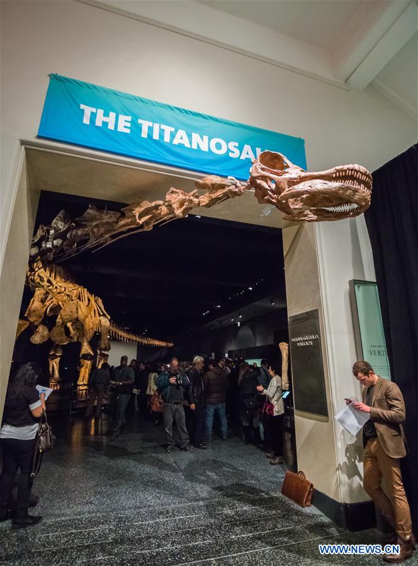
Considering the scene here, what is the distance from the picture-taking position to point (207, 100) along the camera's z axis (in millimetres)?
4012

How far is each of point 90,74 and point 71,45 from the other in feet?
1.38

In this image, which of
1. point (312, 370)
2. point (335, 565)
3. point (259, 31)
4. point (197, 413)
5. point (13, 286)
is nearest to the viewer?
point (335, 565)

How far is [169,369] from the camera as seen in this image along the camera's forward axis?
6.36 metres

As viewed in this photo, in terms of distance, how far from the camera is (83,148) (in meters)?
3.35

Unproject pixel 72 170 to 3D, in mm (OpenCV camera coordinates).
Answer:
(-1567, -1296, 3551)

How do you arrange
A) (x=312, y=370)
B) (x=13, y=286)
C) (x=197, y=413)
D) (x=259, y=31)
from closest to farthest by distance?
(x=13, y=286)
(x=312, y=370)
(x=259, y=31)
(x=197, y=413)

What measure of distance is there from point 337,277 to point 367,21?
3506 millimetres

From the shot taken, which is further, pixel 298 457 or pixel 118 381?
pixel 118 381

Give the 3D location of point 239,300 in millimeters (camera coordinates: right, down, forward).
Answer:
(1170, 676, 11836)

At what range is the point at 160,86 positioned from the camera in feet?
12.7

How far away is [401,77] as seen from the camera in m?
4.70

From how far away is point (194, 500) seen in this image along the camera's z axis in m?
3.63

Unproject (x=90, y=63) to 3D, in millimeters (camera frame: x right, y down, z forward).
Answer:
(-1406, -2604, 3660)

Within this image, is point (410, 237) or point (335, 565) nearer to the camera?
point (335, 565)

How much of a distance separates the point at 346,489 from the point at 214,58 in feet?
18.2

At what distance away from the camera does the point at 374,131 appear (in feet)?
15.5

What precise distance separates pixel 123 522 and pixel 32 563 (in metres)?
0.86

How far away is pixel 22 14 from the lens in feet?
11.5

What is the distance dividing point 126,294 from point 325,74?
871 cm

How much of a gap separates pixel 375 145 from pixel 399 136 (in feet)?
1.84

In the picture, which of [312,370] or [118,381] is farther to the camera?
[118,381]

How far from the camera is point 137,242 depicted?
6984 millimetres
